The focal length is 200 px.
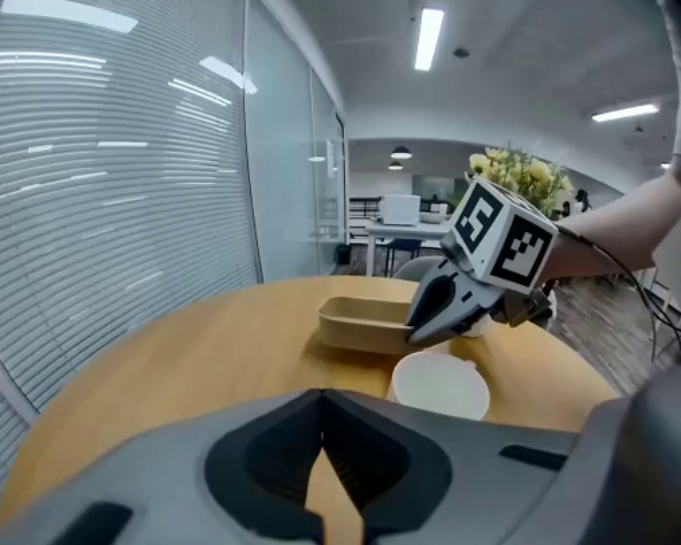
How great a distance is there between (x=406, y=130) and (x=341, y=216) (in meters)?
2.007

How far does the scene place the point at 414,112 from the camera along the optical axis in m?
3.111

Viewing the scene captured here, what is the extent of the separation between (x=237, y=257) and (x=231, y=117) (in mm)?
663

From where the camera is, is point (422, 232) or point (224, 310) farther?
point (422, 232)

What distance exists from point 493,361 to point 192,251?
899mm

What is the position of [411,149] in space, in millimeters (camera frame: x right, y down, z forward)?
(1740, -2958, 4478)

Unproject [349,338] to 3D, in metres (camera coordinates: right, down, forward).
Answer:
(0.013, 0.089, 0.262)

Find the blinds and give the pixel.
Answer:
(90,191)

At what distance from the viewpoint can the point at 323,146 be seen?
2.102 meters

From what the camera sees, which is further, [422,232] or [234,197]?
[422,232]

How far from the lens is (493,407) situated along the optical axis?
20.1cm

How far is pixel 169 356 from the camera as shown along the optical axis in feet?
0.896

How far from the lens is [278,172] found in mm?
1198

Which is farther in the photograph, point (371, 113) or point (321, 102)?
point (371, 113)

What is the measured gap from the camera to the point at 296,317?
41.6cm

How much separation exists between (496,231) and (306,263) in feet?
5.761

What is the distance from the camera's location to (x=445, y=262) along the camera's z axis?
0.812 ft

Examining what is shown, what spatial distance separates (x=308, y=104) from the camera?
5.147ft
